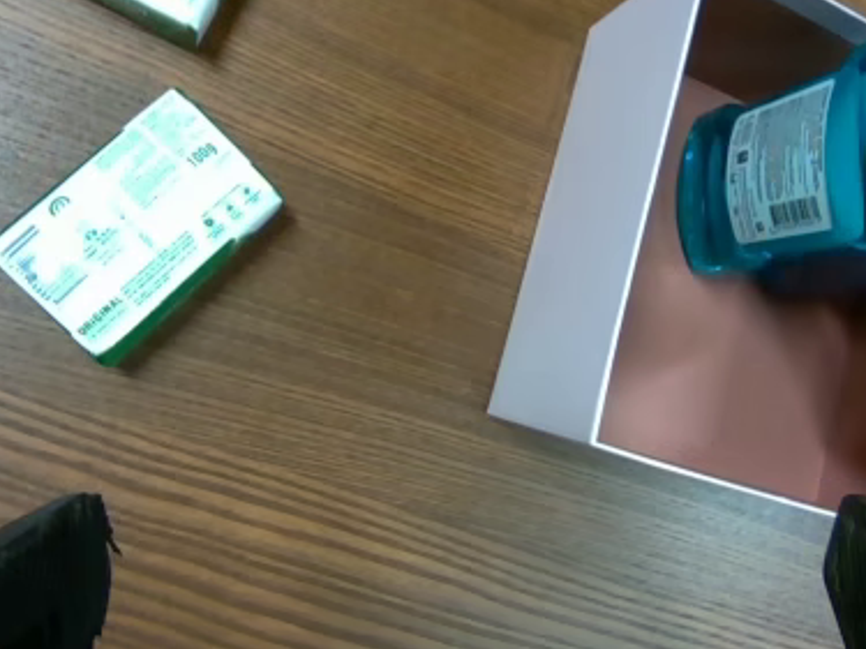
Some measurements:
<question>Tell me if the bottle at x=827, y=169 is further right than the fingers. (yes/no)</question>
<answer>Yes.</answer>
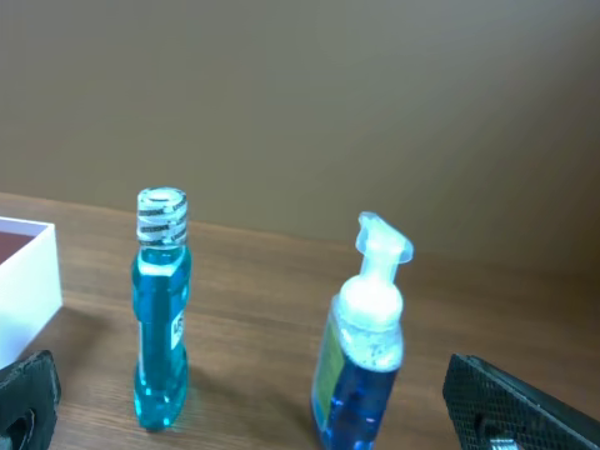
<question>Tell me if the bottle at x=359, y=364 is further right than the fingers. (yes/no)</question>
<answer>Yes.</answer>
